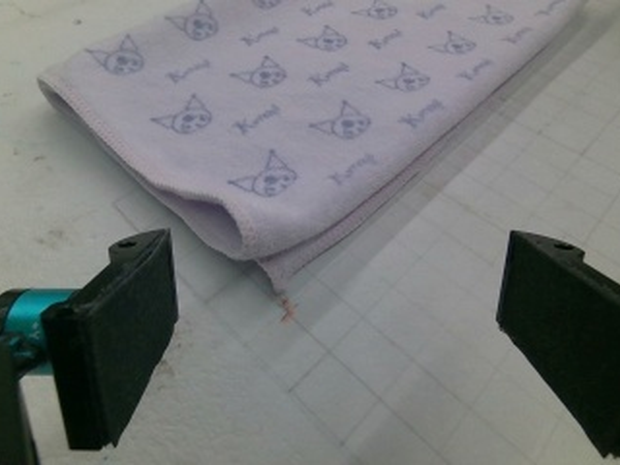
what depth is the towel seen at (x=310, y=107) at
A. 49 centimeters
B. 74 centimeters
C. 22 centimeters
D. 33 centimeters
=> C
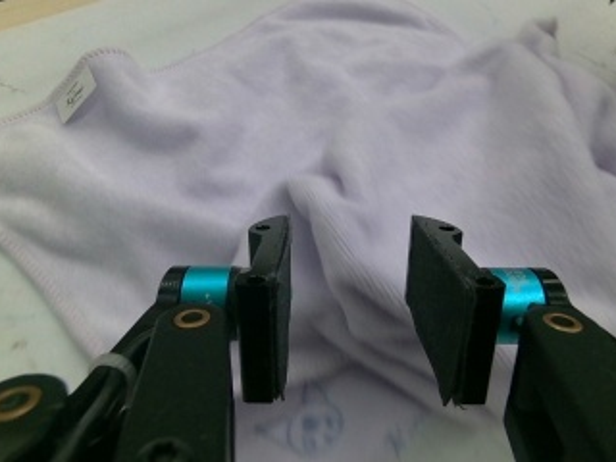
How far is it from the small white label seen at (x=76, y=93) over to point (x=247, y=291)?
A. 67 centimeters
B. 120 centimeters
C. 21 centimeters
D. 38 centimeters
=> C
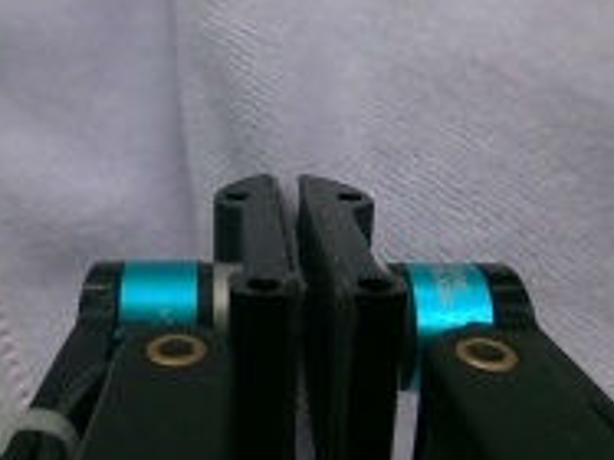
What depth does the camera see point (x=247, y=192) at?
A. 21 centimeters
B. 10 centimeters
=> B
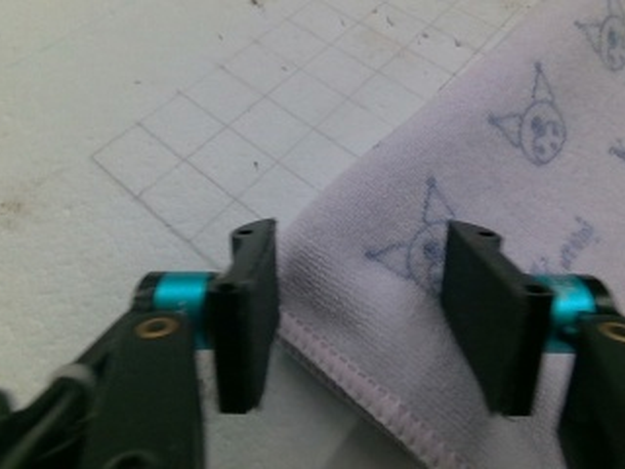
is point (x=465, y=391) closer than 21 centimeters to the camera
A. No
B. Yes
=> B
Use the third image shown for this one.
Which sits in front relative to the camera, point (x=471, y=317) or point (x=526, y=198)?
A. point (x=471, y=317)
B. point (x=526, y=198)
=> A
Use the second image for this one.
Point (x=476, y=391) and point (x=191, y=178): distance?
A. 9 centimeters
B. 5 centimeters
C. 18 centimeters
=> C
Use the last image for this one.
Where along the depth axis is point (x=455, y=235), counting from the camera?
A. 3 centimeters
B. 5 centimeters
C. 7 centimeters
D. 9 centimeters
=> D
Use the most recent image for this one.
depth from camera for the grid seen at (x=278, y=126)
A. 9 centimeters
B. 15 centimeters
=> B
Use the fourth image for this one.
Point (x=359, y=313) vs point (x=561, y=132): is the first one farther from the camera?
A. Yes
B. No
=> B
